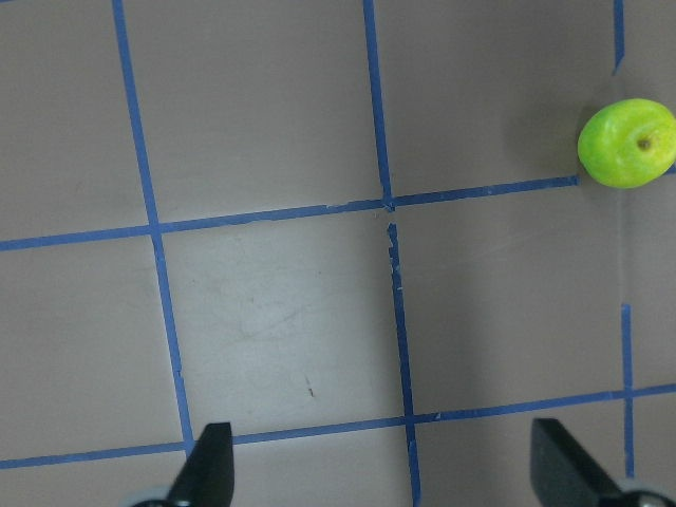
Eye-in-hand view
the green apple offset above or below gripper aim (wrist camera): Up by 12.8 cm.
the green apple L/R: Right.
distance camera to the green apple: 43.1 cm.
